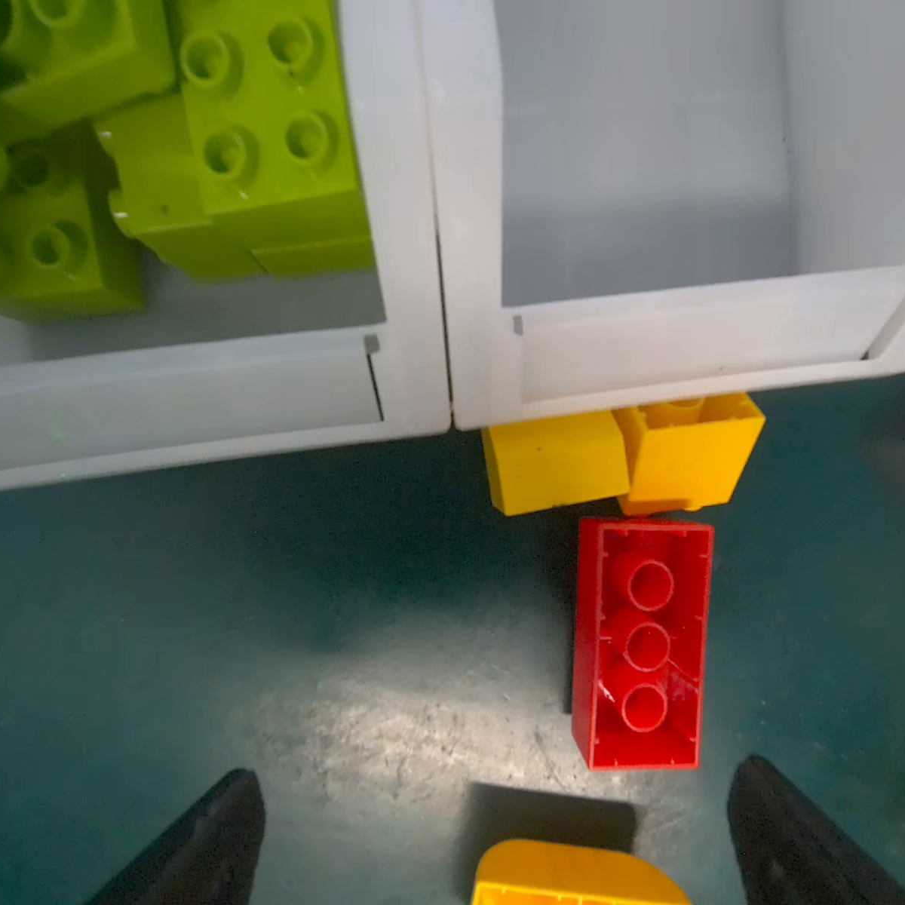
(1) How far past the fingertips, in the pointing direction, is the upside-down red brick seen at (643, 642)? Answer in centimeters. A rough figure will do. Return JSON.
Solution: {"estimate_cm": 5}
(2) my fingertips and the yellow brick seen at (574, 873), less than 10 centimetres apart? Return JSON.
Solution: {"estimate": true}
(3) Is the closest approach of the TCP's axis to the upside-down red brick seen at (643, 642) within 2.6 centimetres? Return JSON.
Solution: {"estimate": false}
